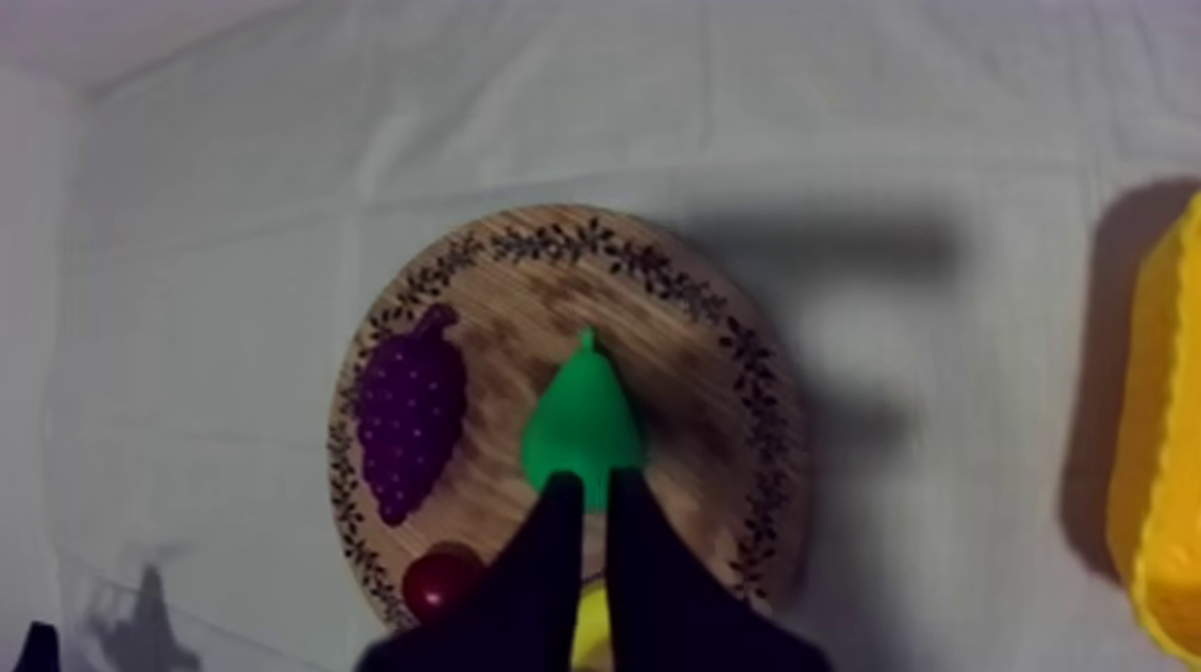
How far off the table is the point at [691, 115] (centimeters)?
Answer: 0.0 centimetres.
